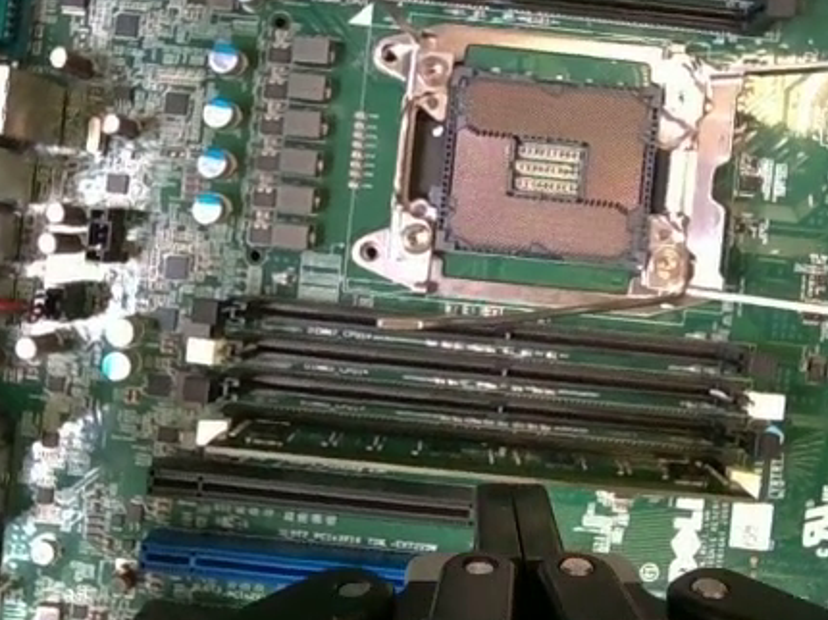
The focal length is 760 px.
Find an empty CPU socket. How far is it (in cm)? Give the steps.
Pixel: (542, 164)
Opposite edges: (448, 158), (649, 177)
Span in the image = sqrt((649 - 448)^2 + (177 - 158)^2) = 202 px
True span ≈ 5.7 cm
Depth = focal length * true span / span in the image = 760 * 5.7 / 202 = 21.4 cm
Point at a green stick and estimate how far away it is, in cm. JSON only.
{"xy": [476, 451], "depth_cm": 20.2}
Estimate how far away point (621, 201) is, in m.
0.214
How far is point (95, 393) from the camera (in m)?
0.214
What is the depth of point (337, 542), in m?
0.213
